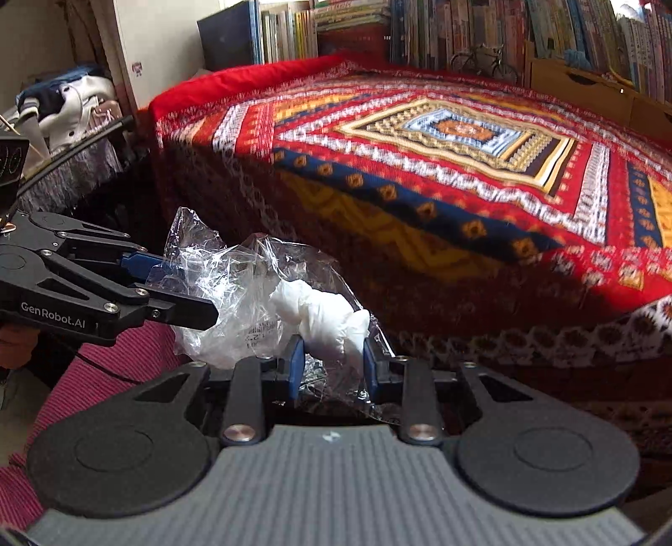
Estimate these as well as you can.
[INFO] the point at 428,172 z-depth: 21 centimetres
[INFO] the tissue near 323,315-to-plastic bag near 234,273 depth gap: 4 centimetres
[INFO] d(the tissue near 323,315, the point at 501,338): 11 centimetres
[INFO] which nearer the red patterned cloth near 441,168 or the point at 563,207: the point at 563,207
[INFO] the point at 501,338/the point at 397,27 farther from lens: the point at 397,27
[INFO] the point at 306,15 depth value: 66 centimetres
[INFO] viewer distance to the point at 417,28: 59 centimetres
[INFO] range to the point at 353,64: 68 centimetres
